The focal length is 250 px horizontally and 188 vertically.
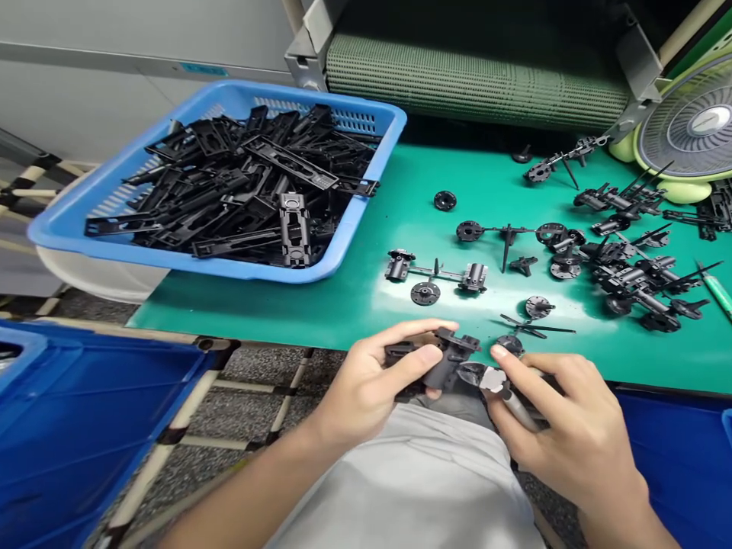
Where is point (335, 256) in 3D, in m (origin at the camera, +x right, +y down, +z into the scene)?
(-0.024, -0.022, 0.242)

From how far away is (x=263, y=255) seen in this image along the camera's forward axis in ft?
0.924

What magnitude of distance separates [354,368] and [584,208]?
1.511ft

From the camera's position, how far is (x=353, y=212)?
25.8cm

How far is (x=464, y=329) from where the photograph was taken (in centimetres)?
28.7

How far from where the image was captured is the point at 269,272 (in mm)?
244

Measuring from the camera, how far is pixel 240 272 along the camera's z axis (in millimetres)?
248

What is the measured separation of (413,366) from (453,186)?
14.73 inches

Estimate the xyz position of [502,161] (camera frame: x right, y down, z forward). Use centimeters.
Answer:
(24.4, -27.4, 39.9)

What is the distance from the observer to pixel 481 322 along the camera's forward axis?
28.5cm

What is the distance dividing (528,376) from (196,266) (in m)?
0.281

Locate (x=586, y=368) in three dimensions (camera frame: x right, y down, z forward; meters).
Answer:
(0.150, 0.087, 0.138)

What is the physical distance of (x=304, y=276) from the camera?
0.785 ft

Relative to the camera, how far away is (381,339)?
7.06 inches

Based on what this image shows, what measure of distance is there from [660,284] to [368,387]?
413 millimetres

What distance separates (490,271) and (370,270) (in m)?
0.165

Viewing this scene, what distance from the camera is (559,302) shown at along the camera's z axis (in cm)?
27.6

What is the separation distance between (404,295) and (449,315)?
0.067 metres
